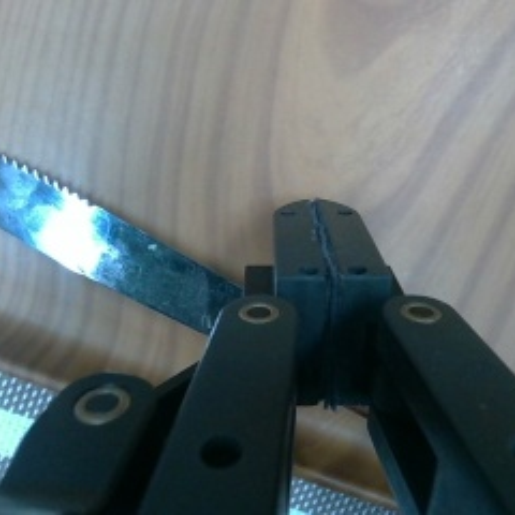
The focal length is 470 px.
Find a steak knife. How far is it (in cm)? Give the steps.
Location: (41, 215)
Endpoints: (24, 241), (57, 183)
Apparent size = sqrt((57 - 24)^2 + (241 - 183)^2) = 67 px
Physical size ≈ 1.5 cm
Distance from the camera = focal length * physical size / apparent size = 470 * 1.5 / 67 = 10.5 cm
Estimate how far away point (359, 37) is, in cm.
10.4
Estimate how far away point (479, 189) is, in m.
0.109
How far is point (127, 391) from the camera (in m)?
0.062
